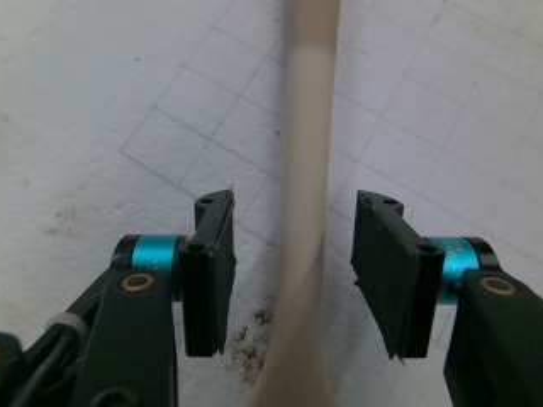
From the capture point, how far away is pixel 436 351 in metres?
0.11

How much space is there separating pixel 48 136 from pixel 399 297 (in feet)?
0.40

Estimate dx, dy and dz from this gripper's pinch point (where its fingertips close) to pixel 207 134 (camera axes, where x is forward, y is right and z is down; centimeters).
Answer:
(1.4, -2.8, -3.1)

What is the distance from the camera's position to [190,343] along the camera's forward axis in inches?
2.89

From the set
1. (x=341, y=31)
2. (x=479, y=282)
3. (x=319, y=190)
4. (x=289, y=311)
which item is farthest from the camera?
(x=341, y=31)

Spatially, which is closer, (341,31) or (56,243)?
(56,243)

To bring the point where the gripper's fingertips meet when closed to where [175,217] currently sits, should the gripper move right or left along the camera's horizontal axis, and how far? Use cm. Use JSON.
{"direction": "left", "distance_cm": 3.7}

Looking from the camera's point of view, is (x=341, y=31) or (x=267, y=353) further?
(x=341, y=31)

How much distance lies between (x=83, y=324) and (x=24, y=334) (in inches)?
2.49

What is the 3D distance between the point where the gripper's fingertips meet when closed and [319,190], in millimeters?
17

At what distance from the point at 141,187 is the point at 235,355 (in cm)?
6.2

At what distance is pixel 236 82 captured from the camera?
0.439ft

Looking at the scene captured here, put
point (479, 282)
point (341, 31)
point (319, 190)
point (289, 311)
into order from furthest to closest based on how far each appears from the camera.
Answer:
point (341, 31), point (319, 190), point (289, 311), point (479, 282)

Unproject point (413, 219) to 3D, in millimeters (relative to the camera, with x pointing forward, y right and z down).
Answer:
(124, 47, 5)

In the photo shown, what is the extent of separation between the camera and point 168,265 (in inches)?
3.03

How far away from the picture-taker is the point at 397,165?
0.13 m

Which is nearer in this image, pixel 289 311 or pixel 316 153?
pixel 289 311

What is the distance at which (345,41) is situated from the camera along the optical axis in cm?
14.0

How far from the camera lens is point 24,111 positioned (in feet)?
0.42

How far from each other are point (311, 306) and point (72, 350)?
5.7cm

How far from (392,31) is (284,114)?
5.6 centimetres

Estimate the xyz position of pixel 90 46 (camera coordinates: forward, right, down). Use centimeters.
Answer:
(13.5, -6.8, -5.9)

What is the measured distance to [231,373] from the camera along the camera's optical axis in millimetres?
109

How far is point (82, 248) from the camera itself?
11.6 centimetres

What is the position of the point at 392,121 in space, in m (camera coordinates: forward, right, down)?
(0.133, 0.043, -0.029)

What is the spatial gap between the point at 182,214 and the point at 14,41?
0.09 m

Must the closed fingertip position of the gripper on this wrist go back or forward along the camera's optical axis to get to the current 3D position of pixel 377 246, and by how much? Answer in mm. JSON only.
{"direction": "back", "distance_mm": 30}
